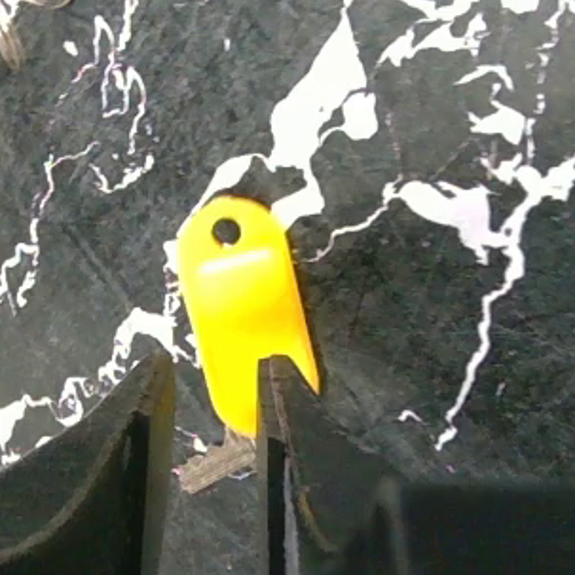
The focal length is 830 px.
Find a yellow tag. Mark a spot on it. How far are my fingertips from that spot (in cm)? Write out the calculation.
Where the fingertips would meet: pixel (210, 371), depth ~ 14.9 cm
Yellow tag: pixel (238, 276), depth ~ 16.0 cm
Forward = object depth - fingertip depth = 16.0 - 14.9 = 1.1 cm
Right of the fingertips ~ 0.5 cm
Down from the fingertips ~ -1.7 cm
Distance = sqrt(forward**2 + right**2 + down**2) = sqrt(1.1**2 + 0.5**2 + (-1.7)**2) = 2.1 cm
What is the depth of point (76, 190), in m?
0.197
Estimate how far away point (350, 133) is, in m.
0.146
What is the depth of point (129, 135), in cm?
18.0
